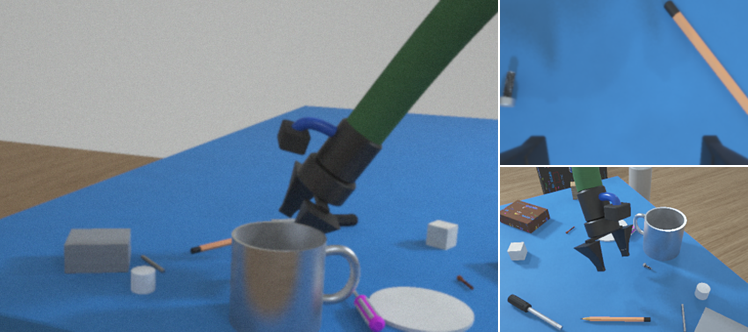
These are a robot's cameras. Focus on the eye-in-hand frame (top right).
1. How far is the pencil beyond where the jaws currently end, along the gripper axis (mm)?
Roughly 80 mm
2. Does aligning the hand with the bolt involve moving right?
No
3. In image terms, is the pencil left of the end effector?
No
4. Along the gripper's pointing direction, would the bolt lie beyond a 80 mm advance?
No
5. Does the robot need to move its hand up or down, as its camera sees things, to point at the bolt?
Up
